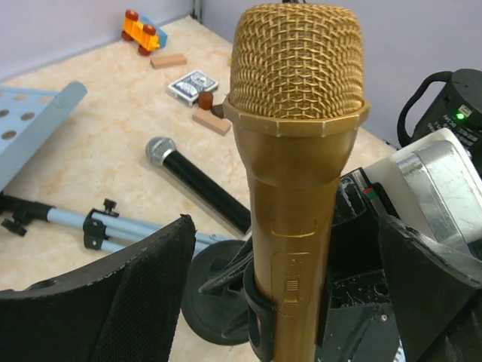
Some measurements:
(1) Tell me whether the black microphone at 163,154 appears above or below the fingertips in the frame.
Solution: Above
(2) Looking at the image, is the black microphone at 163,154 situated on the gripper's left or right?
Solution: Left
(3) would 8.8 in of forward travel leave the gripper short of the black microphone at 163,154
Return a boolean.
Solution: True
